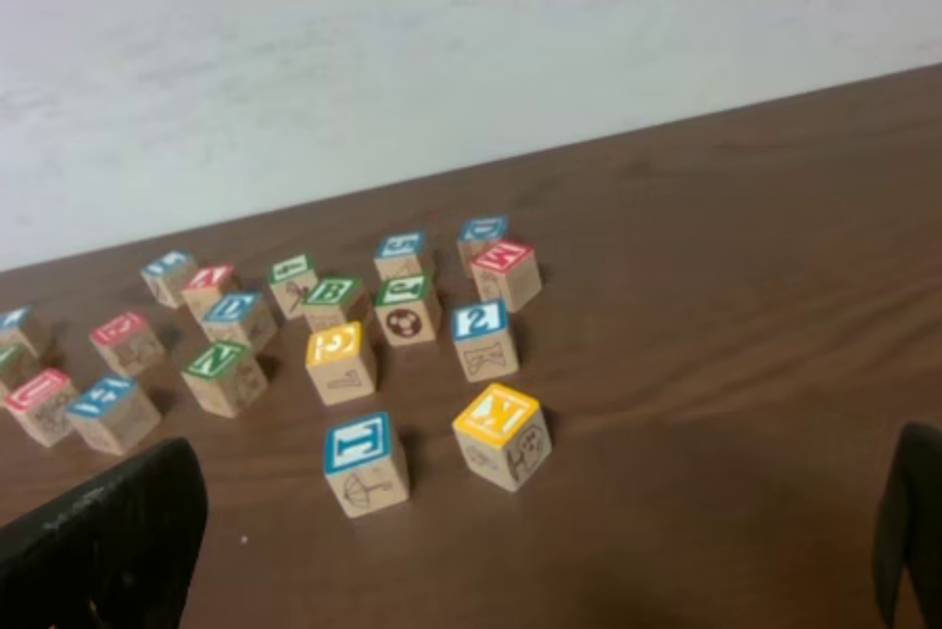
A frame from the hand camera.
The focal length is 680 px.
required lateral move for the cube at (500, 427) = Left.
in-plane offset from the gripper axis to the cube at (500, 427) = Left: 1.5 cm, down: 12.1 cm.
